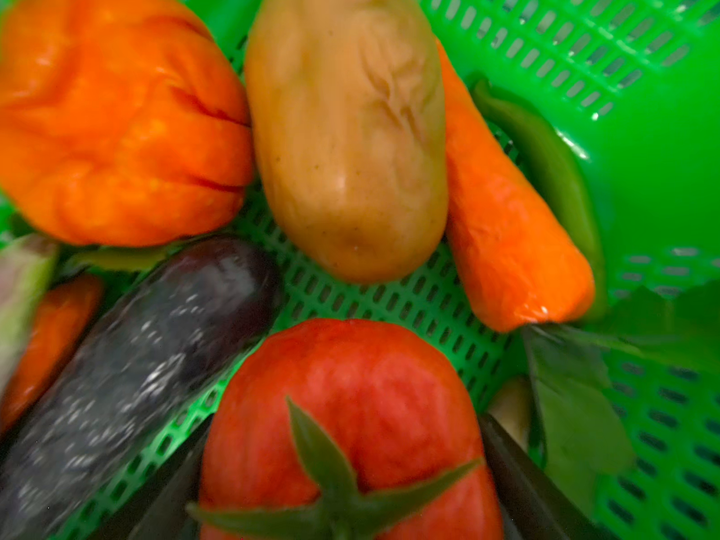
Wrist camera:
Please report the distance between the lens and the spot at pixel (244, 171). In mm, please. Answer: 93 mm
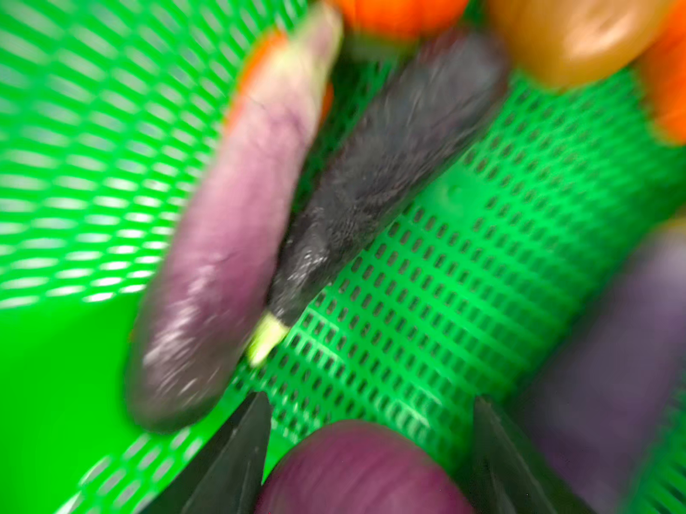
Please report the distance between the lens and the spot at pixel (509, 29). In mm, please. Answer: 102 mm
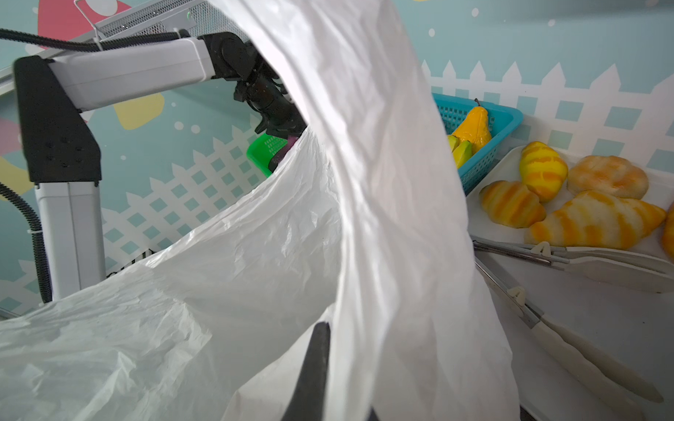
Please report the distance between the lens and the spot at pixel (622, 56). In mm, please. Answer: 323 mm
